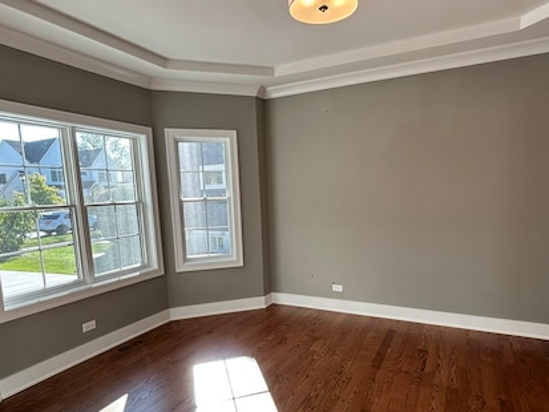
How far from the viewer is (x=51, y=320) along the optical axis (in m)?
2.88

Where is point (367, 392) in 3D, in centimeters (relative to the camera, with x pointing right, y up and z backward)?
(69, -139, -238)

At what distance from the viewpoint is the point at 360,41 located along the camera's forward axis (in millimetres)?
3200

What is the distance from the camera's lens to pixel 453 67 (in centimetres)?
340

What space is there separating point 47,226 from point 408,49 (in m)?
3.47

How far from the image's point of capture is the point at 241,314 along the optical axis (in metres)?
4.09

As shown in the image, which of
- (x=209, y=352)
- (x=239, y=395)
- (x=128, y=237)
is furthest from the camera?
(x=128, y=237)

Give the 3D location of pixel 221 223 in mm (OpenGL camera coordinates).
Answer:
(-636, -248, -4231)

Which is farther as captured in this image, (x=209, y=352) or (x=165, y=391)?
(x=209, y=352)

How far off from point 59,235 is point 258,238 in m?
2.07

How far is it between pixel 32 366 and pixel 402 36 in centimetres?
411

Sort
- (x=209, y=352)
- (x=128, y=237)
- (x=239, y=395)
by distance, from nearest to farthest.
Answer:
(x=239, y=395) < (x=209, y=352) < (x=128, y=237)

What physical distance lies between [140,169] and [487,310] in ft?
12.7

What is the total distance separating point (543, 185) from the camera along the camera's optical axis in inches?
121

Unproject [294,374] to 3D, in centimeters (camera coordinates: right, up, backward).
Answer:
(17, -139, -268)

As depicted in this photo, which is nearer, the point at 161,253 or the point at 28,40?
the point at 28,40

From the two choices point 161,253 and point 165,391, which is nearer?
point 165,391

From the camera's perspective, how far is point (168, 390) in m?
2.53

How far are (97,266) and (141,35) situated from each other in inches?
82.3

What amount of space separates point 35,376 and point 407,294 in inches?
140

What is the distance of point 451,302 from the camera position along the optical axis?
11.3 feet

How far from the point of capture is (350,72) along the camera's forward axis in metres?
3.75

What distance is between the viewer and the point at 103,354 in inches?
125
